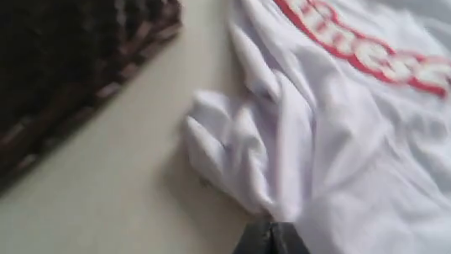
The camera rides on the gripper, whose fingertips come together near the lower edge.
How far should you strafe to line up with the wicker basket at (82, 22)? left 13.5 centimeters
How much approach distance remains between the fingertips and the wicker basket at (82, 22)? 21.1 centimeters
